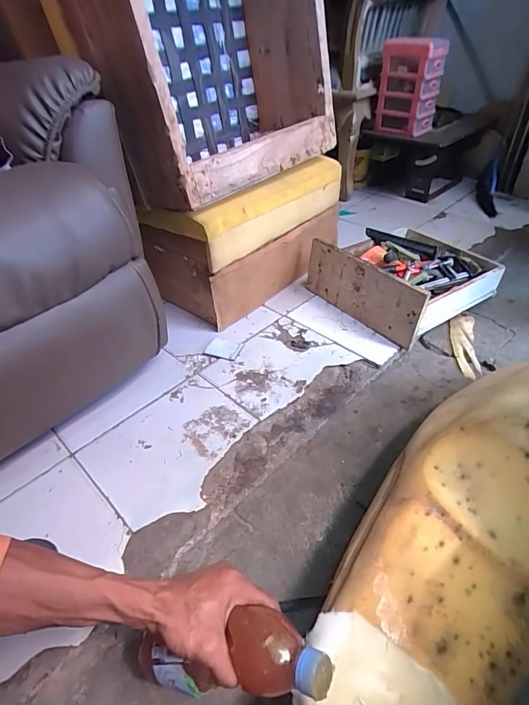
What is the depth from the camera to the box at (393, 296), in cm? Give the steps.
Edge pixels: (315, 239), (481, 302)
Real span parallel to the image plane ~ 47.4 cm
Apparent span = sqrt((481 - 315)**2 + (302 - 239)**2) = 178 px
Focal length ~ 400 px
Depth = focal length * real span / apparent span = 400 * 47.4 / 178 = 106.5 cm
